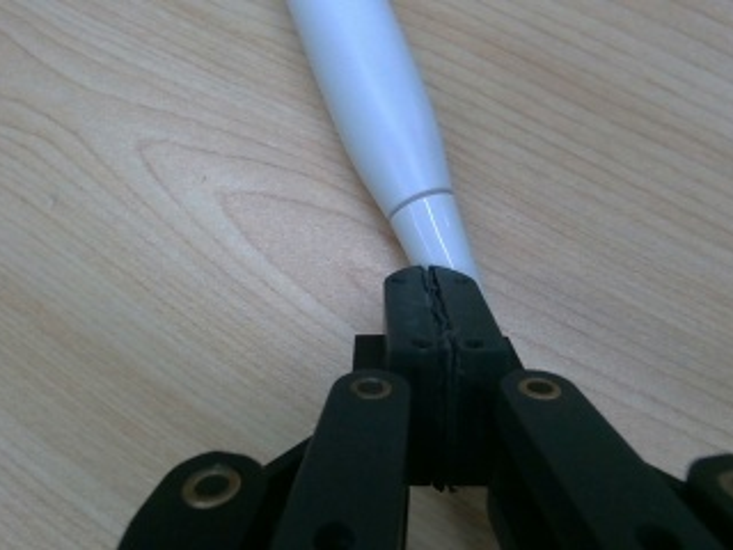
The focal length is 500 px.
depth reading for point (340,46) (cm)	12
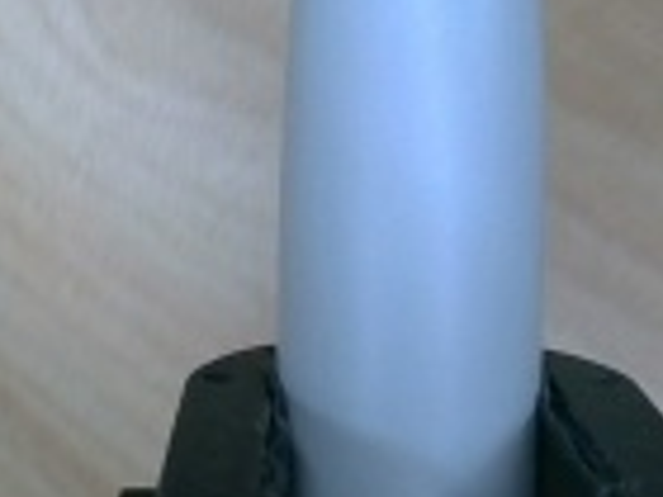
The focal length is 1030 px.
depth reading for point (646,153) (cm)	15
